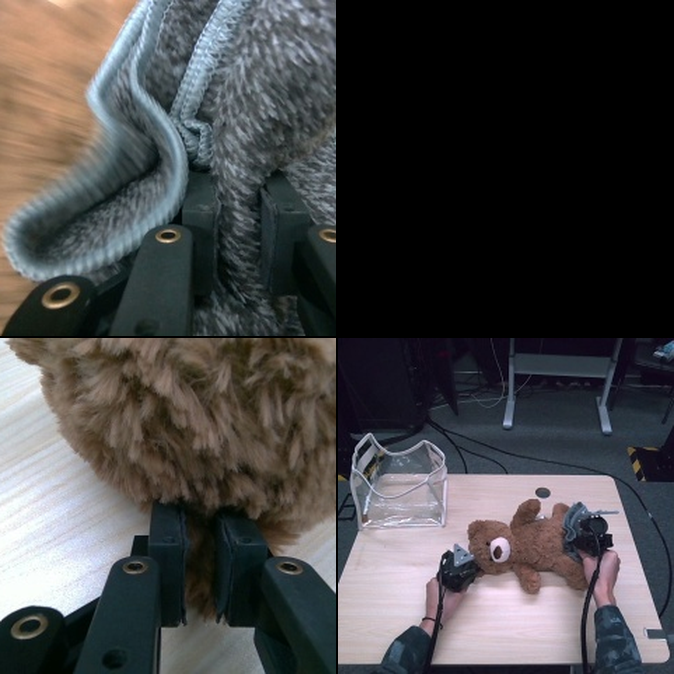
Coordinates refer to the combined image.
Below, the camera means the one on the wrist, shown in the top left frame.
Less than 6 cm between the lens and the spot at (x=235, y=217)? No.
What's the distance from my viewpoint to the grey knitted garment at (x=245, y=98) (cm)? Maybe 7.8 cm.
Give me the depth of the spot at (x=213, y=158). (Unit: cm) Somewhere near 8.9 cm.
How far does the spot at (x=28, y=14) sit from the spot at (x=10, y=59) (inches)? Straight line: 1.7 in.
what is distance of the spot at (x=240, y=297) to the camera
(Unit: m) The camera is 0.085 m from the spot at (x=240, y=297).
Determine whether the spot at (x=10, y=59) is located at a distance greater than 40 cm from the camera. No.
